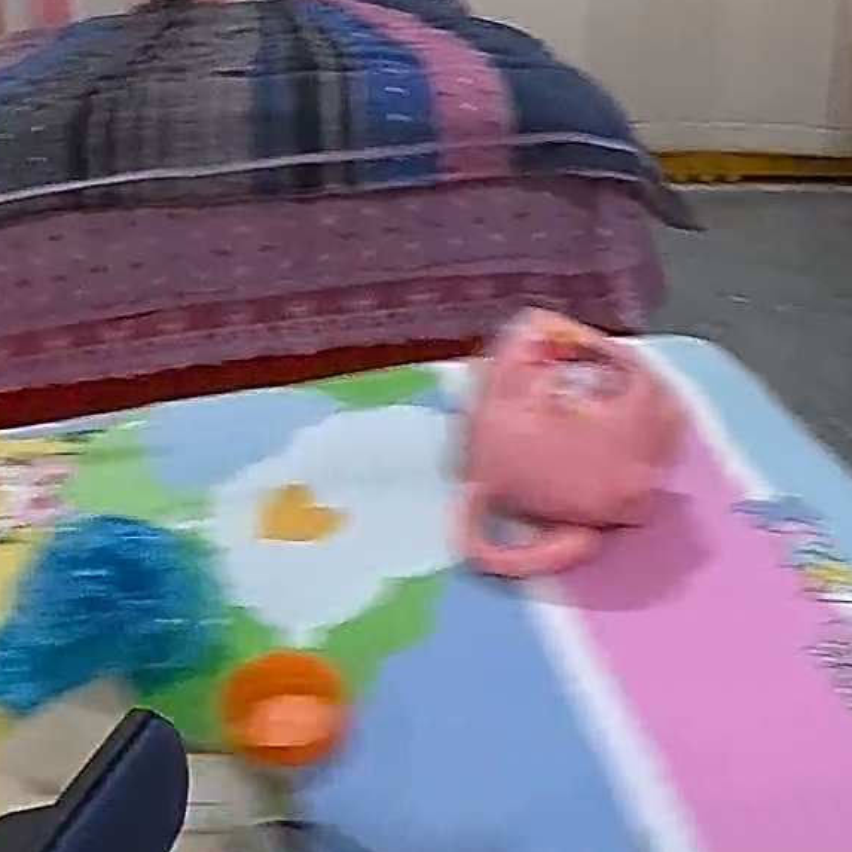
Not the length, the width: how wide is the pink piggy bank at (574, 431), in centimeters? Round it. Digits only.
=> 8
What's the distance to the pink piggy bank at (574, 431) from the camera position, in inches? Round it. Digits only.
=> 13
